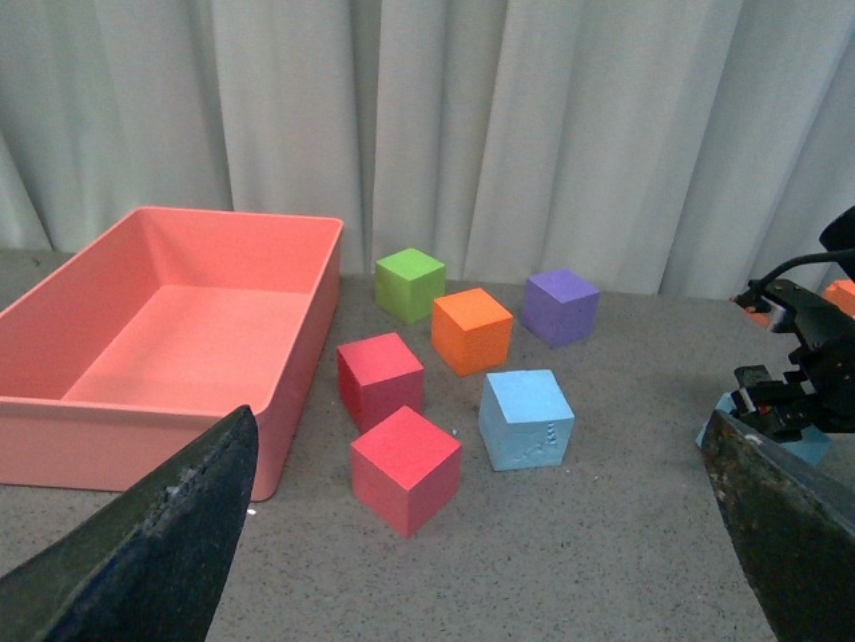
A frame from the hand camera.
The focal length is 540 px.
> With the origin at the plain blue block at x=815, y=444 and x increasing to the right in the image, is the embossed blue block at x=527, y=417's x coordinate negative or positive?
negative
> Starting above the embossed blue block at x=527, y=417, does the gripper need to move left in the image to reach the plain blue block at x=815, y=444?
no
